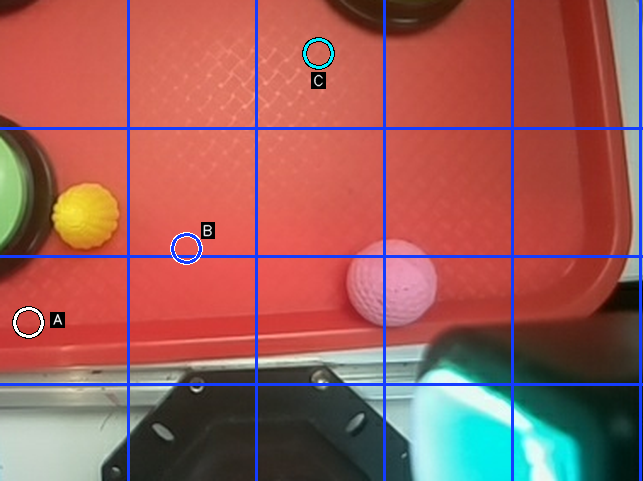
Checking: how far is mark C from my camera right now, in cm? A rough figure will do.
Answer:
30
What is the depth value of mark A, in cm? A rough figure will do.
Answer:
27
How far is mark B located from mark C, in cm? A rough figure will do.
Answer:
12
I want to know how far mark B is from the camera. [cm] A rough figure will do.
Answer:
28
